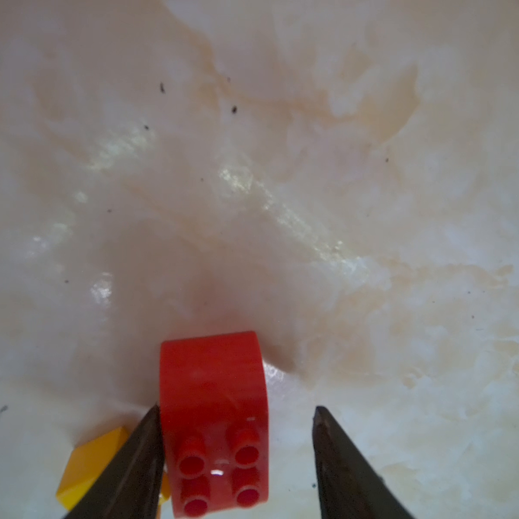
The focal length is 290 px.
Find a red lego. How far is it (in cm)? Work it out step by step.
Pixel: (214, 395)
Endpoints: (162, 431), (267, 418)
Size in the image = sqrt((267 - 162)^2 + (431 - 418)^2) = 106 px
Actual size: about 3.0 cm
Distance = focal length * actual size / size in the image = 290 * 3.0 / 106 = 8.2 cm
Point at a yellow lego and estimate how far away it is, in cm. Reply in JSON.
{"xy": [90, 458], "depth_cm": 9.5}
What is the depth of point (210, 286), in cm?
9.3
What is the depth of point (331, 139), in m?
0.086
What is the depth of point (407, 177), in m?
0.093
